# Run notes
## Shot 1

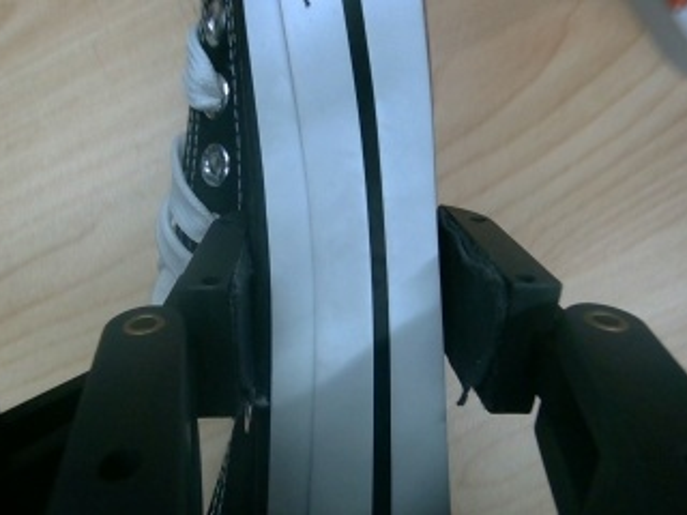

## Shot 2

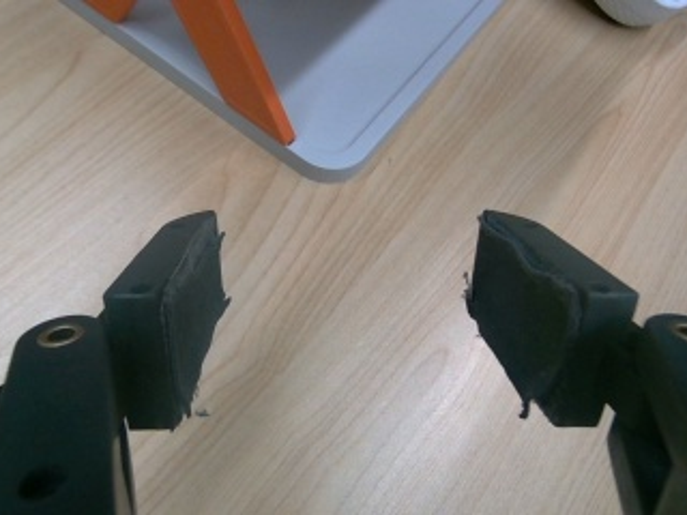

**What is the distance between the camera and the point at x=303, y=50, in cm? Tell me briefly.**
About 24.7 cm from the camera.

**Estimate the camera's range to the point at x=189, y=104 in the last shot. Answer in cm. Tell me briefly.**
The camera is 22.7 cm from the point at x=189, y=104 in the last shot.

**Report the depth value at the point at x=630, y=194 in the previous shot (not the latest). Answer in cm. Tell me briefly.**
The point at x=630, y=194 in the previous shot (not the latest) sits about 16.4 cm away.

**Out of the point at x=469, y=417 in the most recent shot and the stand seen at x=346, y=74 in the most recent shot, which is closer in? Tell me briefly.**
The point at x=469, y=417 in the most recent shot is in front.

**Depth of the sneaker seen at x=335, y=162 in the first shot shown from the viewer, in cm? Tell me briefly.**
The camera is 8.9 cm from the sneaker seen at x=335, y=162 in the first shot shown.

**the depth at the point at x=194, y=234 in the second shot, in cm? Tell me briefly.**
Close to 9.3 cm.

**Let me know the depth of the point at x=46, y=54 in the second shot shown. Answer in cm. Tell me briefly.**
Roughly 22.2 cm.

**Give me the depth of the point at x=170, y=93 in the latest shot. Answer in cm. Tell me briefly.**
Its depth is about 22.8 cm.

